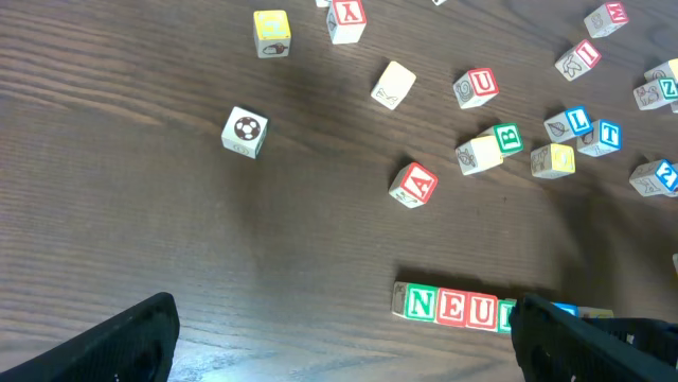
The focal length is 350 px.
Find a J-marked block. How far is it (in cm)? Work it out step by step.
Location: (389, 91)
Edge pixels: (382, 103), (405, 68)
Size in pixels = √((405 − 382)² + (103 − 68)²) = 42 px
Physical size ≈ 4.0 cm
Depth = focal length × physical size ÷ size in pixels = 350 × 4.0 ÷ 42 = 33.3 cm
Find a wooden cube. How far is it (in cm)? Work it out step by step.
Location: (580, 58)
Edge pixels: (568, 51), (588, 70)
Size in pixels = √((588 − 568)² + (70 − 51)²) = 28 px
Physical size ≈ 3.3 cm
Depth = focal length × physical size ÷ size in pixels = 350 × 3.3 ÷ 28 = 41.2 cm
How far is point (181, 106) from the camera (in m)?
0.312
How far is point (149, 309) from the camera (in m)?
0.085
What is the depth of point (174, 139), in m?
0.305
